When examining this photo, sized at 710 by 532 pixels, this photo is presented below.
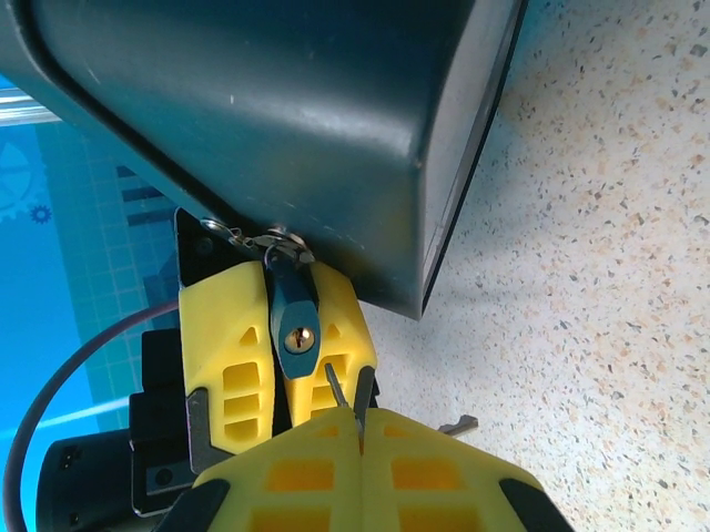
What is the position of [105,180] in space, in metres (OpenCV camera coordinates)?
(-0.424, -0.153, 0.729)

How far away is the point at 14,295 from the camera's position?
0.678 meters

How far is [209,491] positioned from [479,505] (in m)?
0.038

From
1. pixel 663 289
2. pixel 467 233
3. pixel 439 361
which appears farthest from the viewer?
pixel 439 361

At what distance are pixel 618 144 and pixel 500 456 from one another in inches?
8.73

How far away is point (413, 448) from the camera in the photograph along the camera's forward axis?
7.3 centimetres

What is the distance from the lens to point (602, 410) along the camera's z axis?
19.8 centimetres

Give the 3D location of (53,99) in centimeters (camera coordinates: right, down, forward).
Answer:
(-5.4, -3.0, 7.6)

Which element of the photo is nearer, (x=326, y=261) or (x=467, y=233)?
(x=326, y=261)

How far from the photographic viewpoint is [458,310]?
312 mm

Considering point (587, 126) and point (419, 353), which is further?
point (419, 353)

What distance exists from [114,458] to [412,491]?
0.678 feet

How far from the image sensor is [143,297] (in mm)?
727

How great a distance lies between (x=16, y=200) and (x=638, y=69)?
84.5 centimetres

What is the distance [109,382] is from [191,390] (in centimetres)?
69.5

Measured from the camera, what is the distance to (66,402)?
67.9cm

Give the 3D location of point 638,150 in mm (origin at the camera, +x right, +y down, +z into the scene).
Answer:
(102, -44, 155)

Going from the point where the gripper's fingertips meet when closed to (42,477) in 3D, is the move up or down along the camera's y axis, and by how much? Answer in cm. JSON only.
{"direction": "down", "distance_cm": 6.3}

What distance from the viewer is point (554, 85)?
0.186 m

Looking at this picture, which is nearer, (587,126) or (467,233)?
(587,126)

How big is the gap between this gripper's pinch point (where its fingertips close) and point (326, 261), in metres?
0.054

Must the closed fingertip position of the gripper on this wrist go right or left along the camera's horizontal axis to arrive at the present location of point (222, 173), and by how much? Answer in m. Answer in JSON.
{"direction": "left", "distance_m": 0.029}

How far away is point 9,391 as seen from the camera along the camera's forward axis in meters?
0.663

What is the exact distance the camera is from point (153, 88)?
6.3 cm

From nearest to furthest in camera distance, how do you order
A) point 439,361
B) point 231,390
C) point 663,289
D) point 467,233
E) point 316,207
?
point 316,207, point 231,390, point 663,289, point 467,233, point 439,361

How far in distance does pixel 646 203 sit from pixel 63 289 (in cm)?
79.6

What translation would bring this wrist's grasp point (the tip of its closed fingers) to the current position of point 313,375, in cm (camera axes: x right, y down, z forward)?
(-1.5, -0.3, 3.9)
